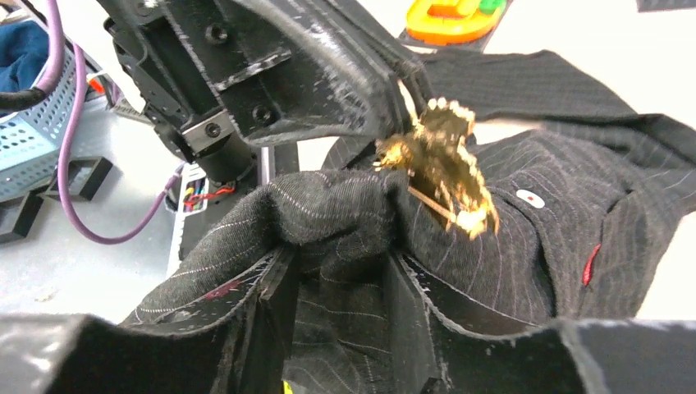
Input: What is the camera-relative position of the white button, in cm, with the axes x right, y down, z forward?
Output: (12.1, -0.3, 24.1)
